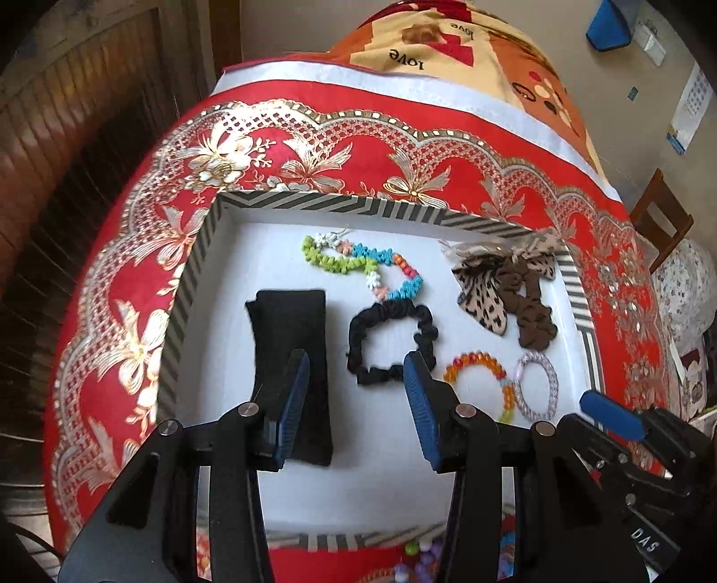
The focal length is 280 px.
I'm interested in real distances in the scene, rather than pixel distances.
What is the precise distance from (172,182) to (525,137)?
17.20 inches

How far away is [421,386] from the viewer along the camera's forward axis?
91 millimetres

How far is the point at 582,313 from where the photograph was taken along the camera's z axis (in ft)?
0.636

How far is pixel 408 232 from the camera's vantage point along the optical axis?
22.6 centimetres

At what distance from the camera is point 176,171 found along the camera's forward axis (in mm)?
231

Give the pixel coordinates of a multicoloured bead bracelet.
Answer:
[357, 261]

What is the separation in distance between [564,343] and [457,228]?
0.511 ft

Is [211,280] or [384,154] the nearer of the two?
[211,280]

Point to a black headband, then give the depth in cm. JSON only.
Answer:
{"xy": [291, 323], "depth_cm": 15.4}

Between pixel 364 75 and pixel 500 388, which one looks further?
pixel 364 75

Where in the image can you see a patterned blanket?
(448, 40)

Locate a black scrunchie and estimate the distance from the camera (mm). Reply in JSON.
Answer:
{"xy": [390, 345], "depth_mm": 186}

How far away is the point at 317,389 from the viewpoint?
141 mm

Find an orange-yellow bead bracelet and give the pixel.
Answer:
(484,381)

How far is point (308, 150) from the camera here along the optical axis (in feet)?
0.817

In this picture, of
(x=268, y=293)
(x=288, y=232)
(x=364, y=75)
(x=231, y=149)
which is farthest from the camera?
(x=364, y=75)

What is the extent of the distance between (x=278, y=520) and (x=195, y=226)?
235mm

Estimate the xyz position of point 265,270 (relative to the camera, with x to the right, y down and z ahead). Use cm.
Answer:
(-6.6, -1.7, 19.6)

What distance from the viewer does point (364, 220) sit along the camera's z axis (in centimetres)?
21.4

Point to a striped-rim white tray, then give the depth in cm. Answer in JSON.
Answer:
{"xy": [196, 268], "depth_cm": 16.3}

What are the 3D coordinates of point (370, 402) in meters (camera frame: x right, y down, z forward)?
(0.010, 0.070, 0.167)

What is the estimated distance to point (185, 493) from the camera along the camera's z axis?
5.0 centimetres

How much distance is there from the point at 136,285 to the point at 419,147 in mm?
301
